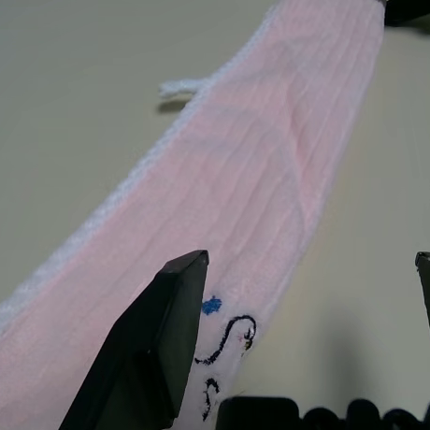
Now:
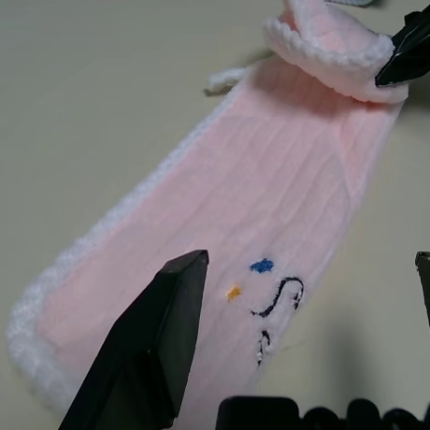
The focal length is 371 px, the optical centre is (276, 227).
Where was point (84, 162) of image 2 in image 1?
[30, 199]
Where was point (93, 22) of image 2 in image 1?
[45, 42]
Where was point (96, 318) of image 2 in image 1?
[36, 375]
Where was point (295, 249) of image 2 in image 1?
[247, 283]
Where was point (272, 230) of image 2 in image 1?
[223, 263]
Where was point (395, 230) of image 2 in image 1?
[354, 252]
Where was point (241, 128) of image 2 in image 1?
[194, 151]
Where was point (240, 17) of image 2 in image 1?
[199, 25]
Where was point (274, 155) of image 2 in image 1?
[227, 179]
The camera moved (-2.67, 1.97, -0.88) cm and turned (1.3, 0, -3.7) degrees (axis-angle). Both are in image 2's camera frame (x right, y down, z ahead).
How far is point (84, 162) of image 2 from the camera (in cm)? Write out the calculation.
Match in image 1: (30, 199)
Lens distortion: small
With the camera's turn undone = (30, 199) rotated by (-1.3, 0, 3.7) degrees = (33, 192)
Disparity in x = 33 − 84 = -51 px
Pixels from centre = 33 − 276 = -243 px
Depth = (focal length × move right − pixels from centre × move ahead) / disparity = (371 × (-2.67) − (-243) × (-0.88)) / (-51) = (-990.57 − 213.84) / (-51) = -1204.41 / (-51) = 23.6 cm
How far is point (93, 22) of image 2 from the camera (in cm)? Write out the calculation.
Match in image 1: (45, 42)
Lens distortion: small
With the camera's turn undone = (45, 42) rotated by (-1.3, 0, 3.7) degrees = (60, 38)
Disparity in x = 60 − 93 = -33 px
Pixels from centre = 60 − 276 = -216 px
Depth = (focal length × move right − pixels from centre × move ahead) / disparity = (371 × (-2.67) − (-216) × (-0.88)) / (-33) = (-990.57 − 190.08) / (-33) = -1180.65 / (-33) = 35.8 cm
